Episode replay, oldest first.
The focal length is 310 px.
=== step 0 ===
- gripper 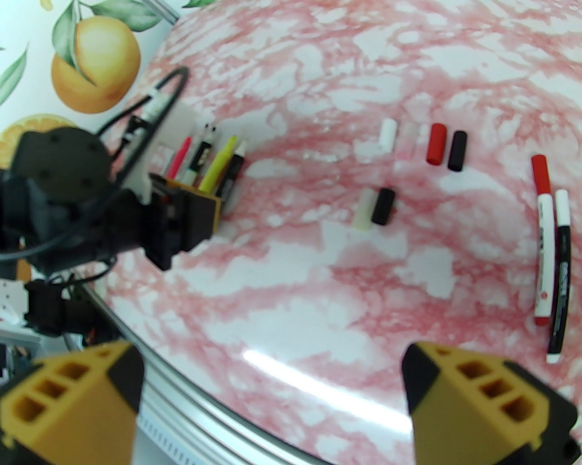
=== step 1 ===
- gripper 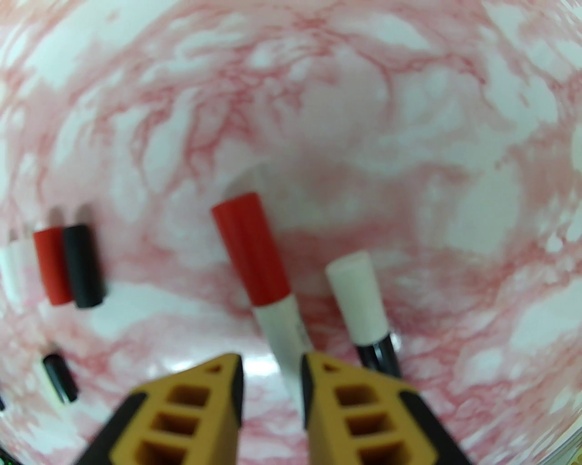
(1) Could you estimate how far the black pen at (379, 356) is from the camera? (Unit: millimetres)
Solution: Approximately 98 millimeters.
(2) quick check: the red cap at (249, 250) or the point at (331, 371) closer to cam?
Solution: The point at (331, 371) is closer.
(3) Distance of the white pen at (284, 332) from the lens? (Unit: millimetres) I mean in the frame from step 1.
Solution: I'd say 101 millimeters.
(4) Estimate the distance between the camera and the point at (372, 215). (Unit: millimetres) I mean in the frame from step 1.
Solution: Close to 108 millimeters.
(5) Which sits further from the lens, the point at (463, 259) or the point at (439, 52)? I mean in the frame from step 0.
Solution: I think the point at (439, 52).
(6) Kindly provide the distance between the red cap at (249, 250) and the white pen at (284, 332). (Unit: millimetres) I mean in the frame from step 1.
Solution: Around 31 millimeters.
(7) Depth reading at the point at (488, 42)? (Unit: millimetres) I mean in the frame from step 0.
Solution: Maybe 233 millimeters.
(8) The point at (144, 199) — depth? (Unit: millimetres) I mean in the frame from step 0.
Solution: Around 241 millimeters.
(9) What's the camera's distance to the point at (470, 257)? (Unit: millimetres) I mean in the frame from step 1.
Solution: The camera is 105 millimeters from the point at (470, 257).
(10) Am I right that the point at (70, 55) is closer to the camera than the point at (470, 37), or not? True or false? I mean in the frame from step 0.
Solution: False
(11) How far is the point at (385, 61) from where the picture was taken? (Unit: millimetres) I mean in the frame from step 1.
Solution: Depth: 102 millimeters.
